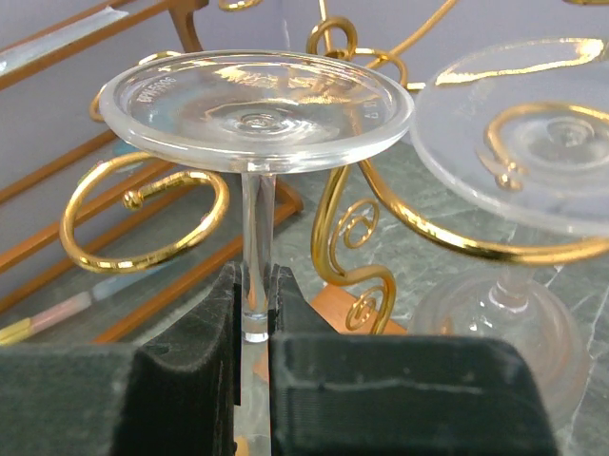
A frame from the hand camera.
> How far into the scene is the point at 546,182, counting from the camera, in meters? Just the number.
0.087
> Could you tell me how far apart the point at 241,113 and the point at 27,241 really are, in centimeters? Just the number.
40.4
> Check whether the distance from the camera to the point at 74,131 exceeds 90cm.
No
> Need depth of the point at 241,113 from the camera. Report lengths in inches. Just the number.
4.1
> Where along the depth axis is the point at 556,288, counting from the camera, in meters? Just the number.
0.442
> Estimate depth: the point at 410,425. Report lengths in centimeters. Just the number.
3.0
